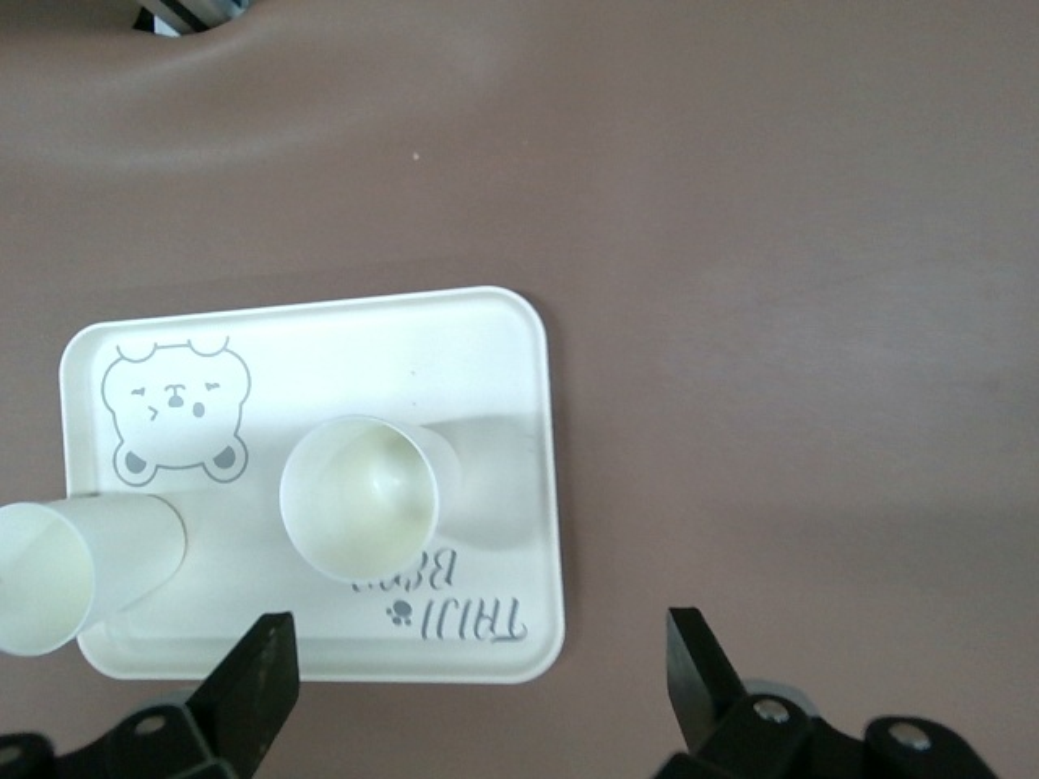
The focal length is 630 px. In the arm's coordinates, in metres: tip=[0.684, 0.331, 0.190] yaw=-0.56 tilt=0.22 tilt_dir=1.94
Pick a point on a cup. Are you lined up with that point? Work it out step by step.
Cup: at (73, 576)
Spot straight below the gripper: (562, 503)
Gap right in the picture ≈ -0.265 m
Gap up in the picture ≈ -0.036 m
Picture right, in the arm's axes = (cos(yaw), sin(yaw)) = (cos(-0.56), sin(-0.56)) = (0.847, -0.531)
Picture up, in the arm's axes = (-sin(yaw), cos(yaw)) = (0.531, 0.847)
Move = gap right × picture right + gap up × picture up = -0.265 × (0.847, -0.531) + (-0.036) × (0.531, 0.847) = (-0.244, 0.110) m
Goal = tip + move = (0.684, 0.331) + (-0.244, 0.110) = (0.440, 0.441) m
Distance to move = √((-0.244)² + 0.110²) = 0.268 m
Lined up (within 0.02 m)? 0.268 ≥ 0.02, so no
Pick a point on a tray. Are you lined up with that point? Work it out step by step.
Tray: at (185, 409)
Spot straight below the gripper: (562, 503)
Gap right in the picture ≈ -0.234 m
Gap up in the picture ≈ 0.055 m
Picture right, in the arm's axes = (cos(yaw), sin(yaw)) = (cos(-0.56), sin(-0.56)) = (0.847, -0.531)
Picture up, in the arm's axes = (-sin(yaw), cos(yaw)) = (0.531, 0.847)
Move = gap right × picture right + gap up × picture up = -0.234 × (0.847, -0.531) + 0.055 × (0.531, 0.847) = (-0.169, 0.171) m
Goal = tip + move = (0.684, 0.331) + (-0.169, 0.171) = (0.515, 0.502) m
Distance to move = √((-0.169)² + 0.171²) = 0.240 m
Lined up (within 0.02 m)? 0.240 ≥ 0.02, so no
